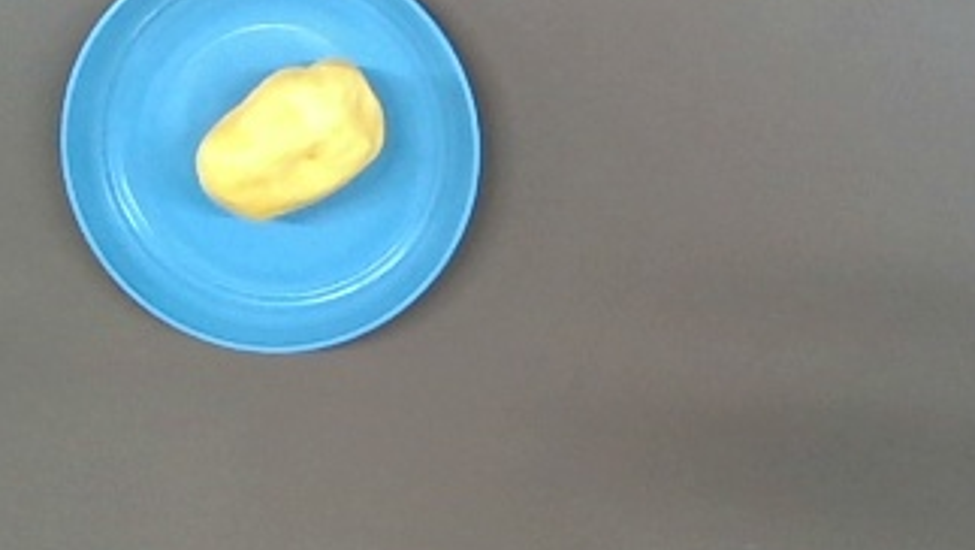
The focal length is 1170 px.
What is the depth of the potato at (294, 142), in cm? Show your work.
Physical size: about 8.6 cm
Endpoints: (222, 208), (363, 80)
Size in pixels = sqrt((363 - 222)^2 + (208 - 80)^2) = 190 px
Distance = focal length * physical size / size in pixels = 1170 * 8.6 / 190 = 53.0 cm
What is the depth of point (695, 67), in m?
0.578
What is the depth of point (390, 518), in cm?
62.1
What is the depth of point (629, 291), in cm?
59.8
